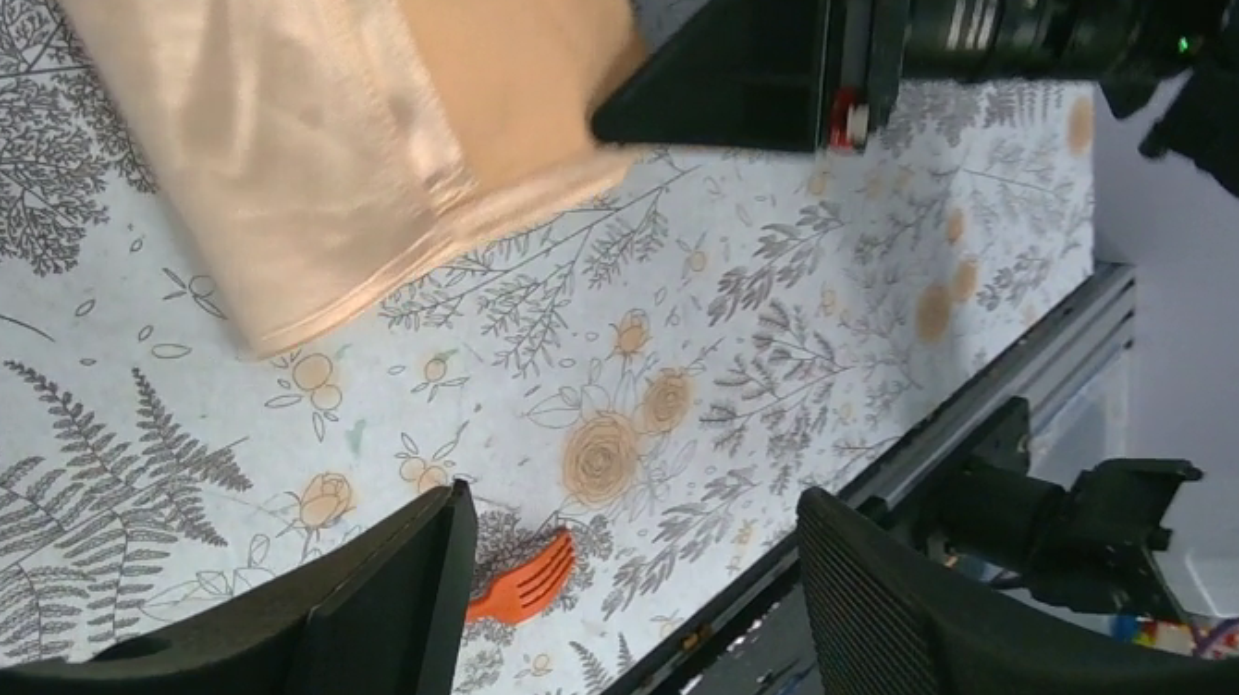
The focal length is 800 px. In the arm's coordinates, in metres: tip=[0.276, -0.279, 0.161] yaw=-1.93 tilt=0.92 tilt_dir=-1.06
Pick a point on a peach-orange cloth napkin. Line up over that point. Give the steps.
Peach-orange cloth napkin: pixel (357, 85)
Spot straight below the gripper: (337, 376)
Error right in the image ≈ 0.009 m
Error up in the image ≈ 0.090 m
Image right, in the arm's axes = (cos(yaw), sin(yaw)) = (cos(-1.93), sin(-1.93)) = (-0.352, -0.936)
Image up, in the arm's axes = (-sin(yaw), cos(yaw)) = (0.936, -0.352)
Move = error right × image right + error up × image up = 0.009 × (-0.352, -0.936) + 0.090 × (0.936, -0.352) = (0.081, -0.040) m
New position = tip + move = (0.276, -0.279) + (0.081, -0.040) = (0.357, -0.319) m
Distance to move = √(0.081² + (-0.040)²) = 0.090 m
Already lined up (within 0.02 m)? 0.090 ≥ 0.02, so no
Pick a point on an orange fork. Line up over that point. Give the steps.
Orange fork: pixel (520, 594)
Spot straight below the gripper: (337, 376)
Error right in the image ≈ 0.059 m
Error up in the image ≈ -0.093 m
Image right, in the arm's axes = (cos(yaw), sin(yaw)) = (cos(-1.93), sin(-1.93)) = (-0.352, -0.936)
Image up, in the arm's axes = (-sin(yaw), cos(yaw)) = (0.936, -0.352)
Move = error right × image right + error up × image up = 0.059 × (-0.352, -0.936) + (-0.093) × (0.936, -0.352) = (-0.108, -0.022) m
New position = tip + move = (0.276, -0.279) + (-0.108, -0.022) = (0.168, -0.301) m
Distance to move = √((-0.108)² + (-0.022)²) = 0.110 m
Already lined up (within 0.02 m)? 0.110 ≥ 0.02, so no
